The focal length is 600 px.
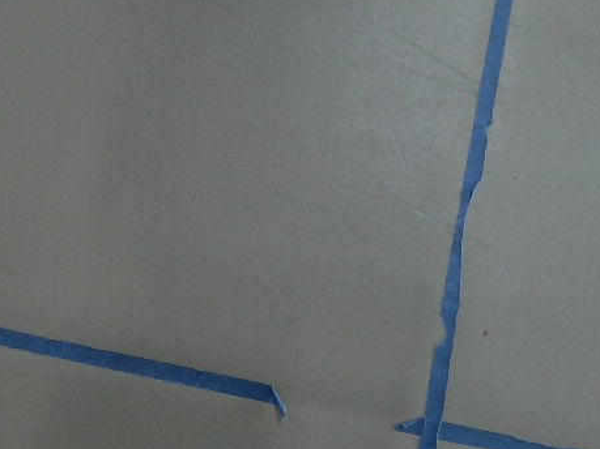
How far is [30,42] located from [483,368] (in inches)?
13.13

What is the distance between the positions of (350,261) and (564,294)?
0.400ft

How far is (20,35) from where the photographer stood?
14.70 inches

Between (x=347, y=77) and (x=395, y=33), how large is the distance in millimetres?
41

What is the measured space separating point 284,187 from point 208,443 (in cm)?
15.2

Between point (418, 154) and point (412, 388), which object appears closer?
point (412, 388)

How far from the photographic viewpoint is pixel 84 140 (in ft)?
1.185

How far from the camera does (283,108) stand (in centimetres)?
36.7

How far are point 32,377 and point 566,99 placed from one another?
0.353 metres

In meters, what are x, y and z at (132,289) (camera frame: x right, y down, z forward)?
(-0.097, 0.037, 0.345)

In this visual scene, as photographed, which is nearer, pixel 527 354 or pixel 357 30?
pixel 527 354

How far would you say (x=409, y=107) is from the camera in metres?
0.369

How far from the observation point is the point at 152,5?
37.9cm

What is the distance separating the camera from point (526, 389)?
1.111 feet

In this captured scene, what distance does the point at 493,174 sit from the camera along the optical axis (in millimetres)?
362

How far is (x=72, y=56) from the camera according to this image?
0.371m

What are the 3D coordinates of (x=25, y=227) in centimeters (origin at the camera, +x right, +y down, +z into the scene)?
(-16.2, 0.2, 35.0)

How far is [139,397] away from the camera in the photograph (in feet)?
1.094

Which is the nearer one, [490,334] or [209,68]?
[490,334]

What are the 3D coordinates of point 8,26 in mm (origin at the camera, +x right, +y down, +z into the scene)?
(-182, -124, 374)
